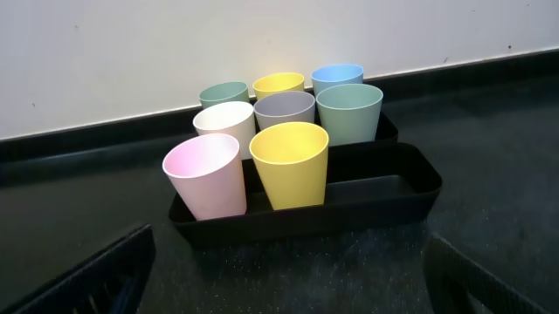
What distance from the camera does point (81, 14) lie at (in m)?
0.402

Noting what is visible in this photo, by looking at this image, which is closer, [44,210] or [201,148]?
[201,148]

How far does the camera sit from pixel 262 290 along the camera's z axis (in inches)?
9.37

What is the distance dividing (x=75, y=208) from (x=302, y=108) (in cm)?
33.0

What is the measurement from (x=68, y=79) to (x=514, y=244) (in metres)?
0.605

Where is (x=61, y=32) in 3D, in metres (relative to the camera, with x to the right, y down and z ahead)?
(-0.312, -0.185, 0.413)

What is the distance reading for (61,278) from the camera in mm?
70

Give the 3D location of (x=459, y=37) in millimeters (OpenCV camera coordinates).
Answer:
(296, -190, 445)

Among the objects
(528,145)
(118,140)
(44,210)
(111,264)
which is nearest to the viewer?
(111,264)

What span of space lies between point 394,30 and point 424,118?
14.4 centimetres

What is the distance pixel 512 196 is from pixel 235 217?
10.76 inches

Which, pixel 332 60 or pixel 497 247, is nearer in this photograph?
pixel 497 247

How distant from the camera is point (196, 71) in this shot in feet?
1.480

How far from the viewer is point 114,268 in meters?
0.085

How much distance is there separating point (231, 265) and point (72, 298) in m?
0.207

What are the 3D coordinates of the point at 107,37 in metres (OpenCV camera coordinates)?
(-0.247, -0.180, 0.420)

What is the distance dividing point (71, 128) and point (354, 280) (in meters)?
0.510

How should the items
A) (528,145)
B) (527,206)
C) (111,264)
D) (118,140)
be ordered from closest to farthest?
(111,264) → (527,206) → (528,145) → (118,140)

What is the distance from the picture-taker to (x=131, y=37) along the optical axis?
42.2cm

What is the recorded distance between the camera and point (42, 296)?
0.060 metres

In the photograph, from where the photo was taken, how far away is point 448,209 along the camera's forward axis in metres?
0.277

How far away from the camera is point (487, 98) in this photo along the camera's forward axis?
0.446m

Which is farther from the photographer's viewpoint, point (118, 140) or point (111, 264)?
point (118, 140)
